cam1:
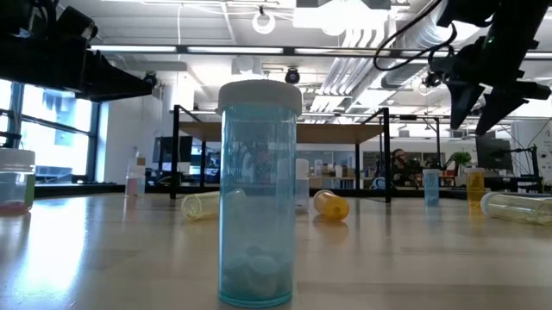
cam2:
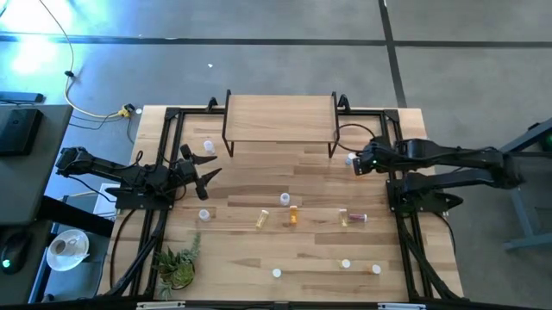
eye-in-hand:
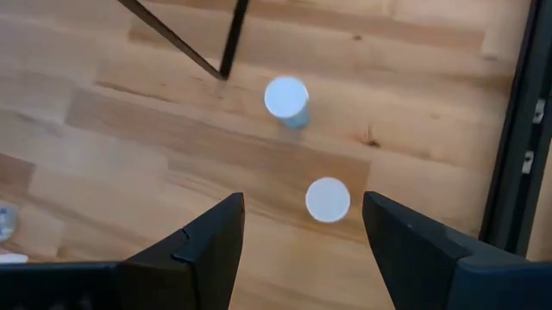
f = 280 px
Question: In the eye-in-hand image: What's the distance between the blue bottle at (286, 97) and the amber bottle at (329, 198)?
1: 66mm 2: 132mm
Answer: 1

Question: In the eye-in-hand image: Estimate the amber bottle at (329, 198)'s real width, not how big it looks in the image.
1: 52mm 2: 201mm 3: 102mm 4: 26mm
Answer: 4

